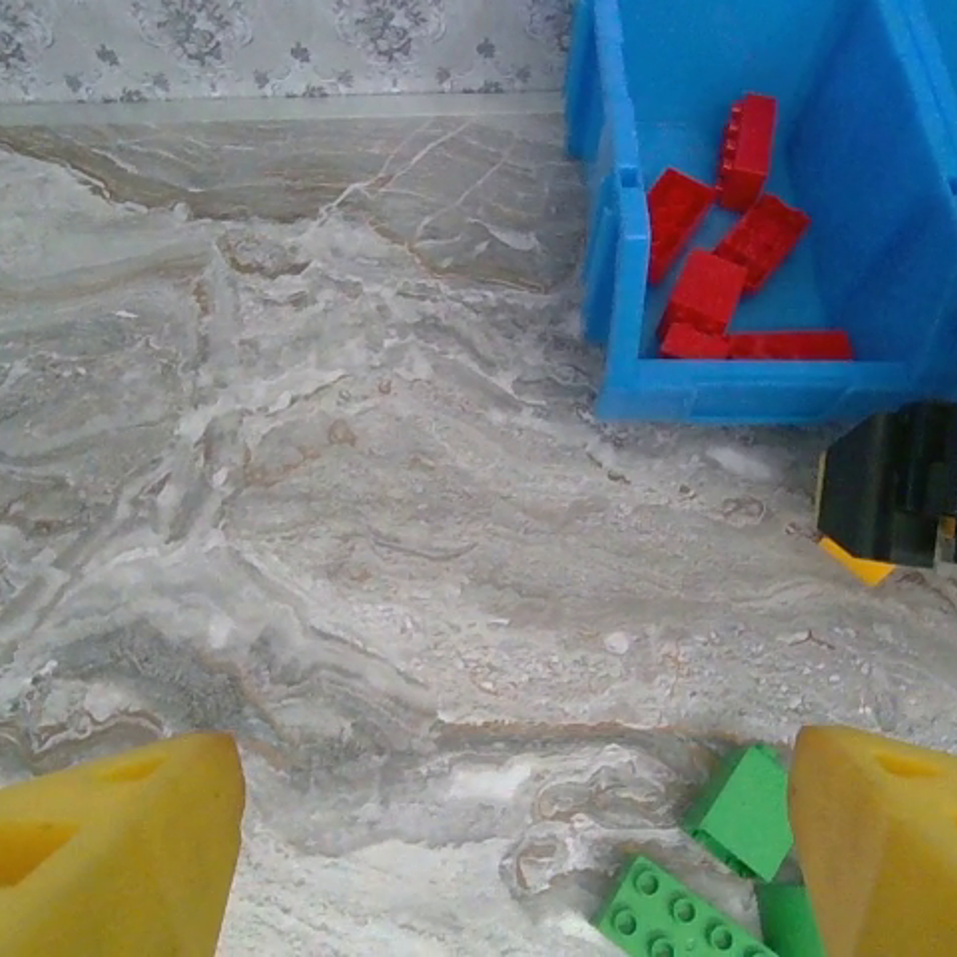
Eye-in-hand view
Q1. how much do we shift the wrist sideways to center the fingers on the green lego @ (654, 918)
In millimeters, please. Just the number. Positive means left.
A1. -55

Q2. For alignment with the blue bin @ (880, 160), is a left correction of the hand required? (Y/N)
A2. N

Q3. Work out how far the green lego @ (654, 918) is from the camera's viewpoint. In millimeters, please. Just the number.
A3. 292

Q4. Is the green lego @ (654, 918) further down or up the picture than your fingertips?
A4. down

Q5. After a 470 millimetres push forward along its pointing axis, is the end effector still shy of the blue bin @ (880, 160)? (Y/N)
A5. N

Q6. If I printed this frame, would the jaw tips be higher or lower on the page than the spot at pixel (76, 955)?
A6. higher

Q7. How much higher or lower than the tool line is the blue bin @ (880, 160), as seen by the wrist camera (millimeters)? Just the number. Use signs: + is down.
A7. -49

